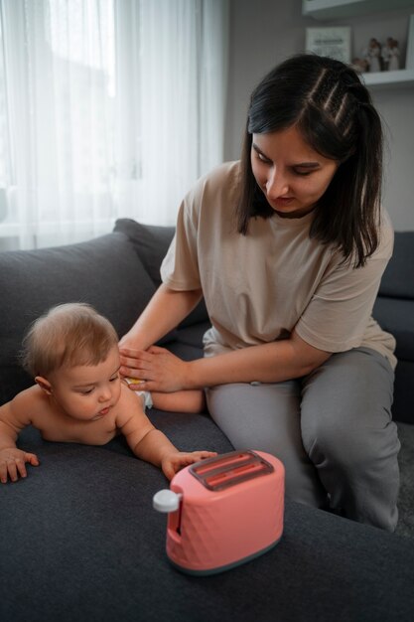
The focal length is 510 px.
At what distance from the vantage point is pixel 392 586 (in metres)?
0.73

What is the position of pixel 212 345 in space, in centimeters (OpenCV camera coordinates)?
(2, 10, 146)

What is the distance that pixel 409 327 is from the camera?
2039 mm

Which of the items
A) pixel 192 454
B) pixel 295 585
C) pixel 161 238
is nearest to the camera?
pixel 295 585

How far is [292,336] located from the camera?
49.9 inches

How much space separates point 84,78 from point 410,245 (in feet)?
5.65

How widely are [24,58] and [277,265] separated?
120cm

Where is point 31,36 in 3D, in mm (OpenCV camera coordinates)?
(-613, -958, 1775)

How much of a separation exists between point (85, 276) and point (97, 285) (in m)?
0.04

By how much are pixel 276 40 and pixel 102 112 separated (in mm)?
1536

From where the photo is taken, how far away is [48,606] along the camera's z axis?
2.25 feet

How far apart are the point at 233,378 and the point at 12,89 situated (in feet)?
4.15

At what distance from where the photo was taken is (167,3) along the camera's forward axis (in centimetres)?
246

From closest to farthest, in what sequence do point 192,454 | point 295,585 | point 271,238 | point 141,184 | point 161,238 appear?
point 295,585 → point 192,454 → point 271,238 → point 161,238 → point 141,184

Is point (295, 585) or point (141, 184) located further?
point (141, 184)

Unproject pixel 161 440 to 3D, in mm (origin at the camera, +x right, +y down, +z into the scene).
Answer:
(-96, 272, 1067)

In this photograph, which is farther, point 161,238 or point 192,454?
point 161,238

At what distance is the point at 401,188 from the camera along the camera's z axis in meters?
2.89

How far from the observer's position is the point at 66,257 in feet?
4.89

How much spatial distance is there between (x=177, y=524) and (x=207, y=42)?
276 cm

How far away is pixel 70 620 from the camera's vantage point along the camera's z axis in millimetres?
666

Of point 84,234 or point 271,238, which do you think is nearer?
point 271,238

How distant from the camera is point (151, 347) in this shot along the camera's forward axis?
1.35 metres
